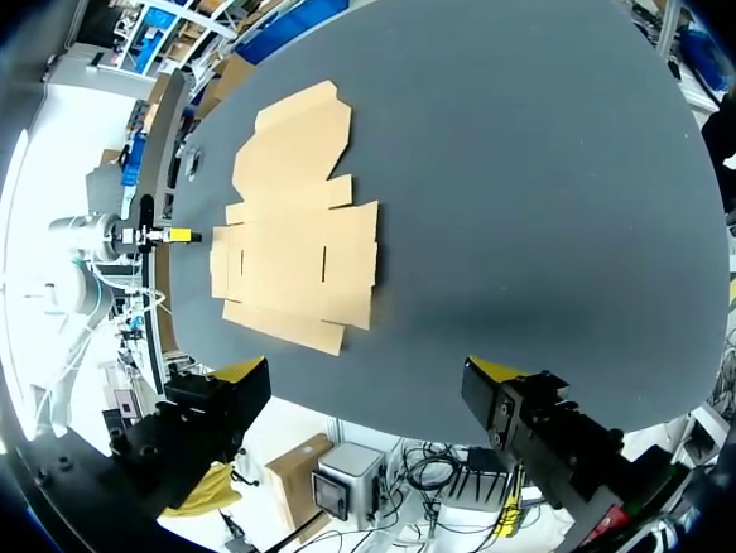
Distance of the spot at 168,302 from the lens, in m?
approximately 1.198 m
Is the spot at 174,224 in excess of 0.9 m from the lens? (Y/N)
N
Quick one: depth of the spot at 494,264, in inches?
approximately 9.0 in
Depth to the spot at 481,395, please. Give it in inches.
approximately 3.6 in
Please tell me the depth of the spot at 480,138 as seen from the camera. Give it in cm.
approximately 23.0 cm
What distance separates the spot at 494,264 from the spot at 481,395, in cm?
approximately 16.7 cm
